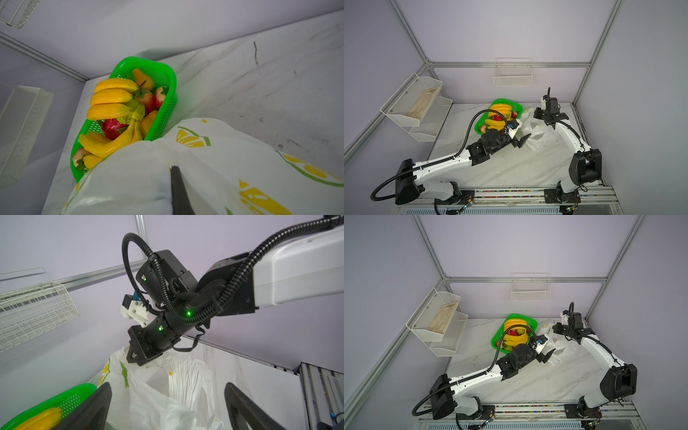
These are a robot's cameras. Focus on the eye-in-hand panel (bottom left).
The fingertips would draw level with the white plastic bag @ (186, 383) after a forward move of 8 centimetres.
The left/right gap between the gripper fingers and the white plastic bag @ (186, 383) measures 3 centimetres right.
